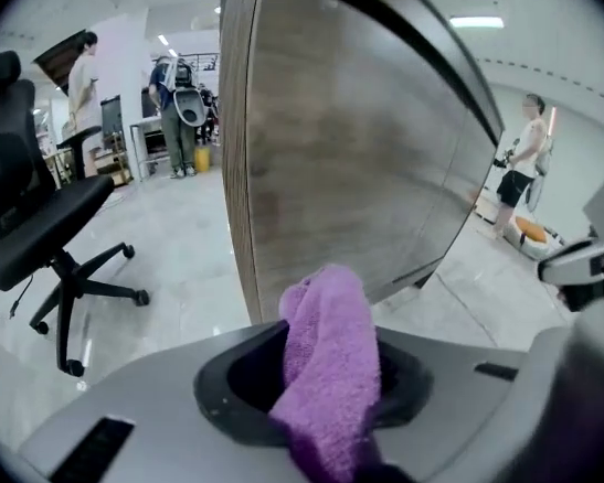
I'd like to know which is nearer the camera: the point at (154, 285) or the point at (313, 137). the point at (313, 137)
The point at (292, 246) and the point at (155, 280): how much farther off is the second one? 42.8 centimeters
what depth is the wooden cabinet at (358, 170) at 17.2 centimeters
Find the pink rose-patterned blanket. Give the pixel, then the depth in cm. I don't see any pink rose-patterned blanket in this image.
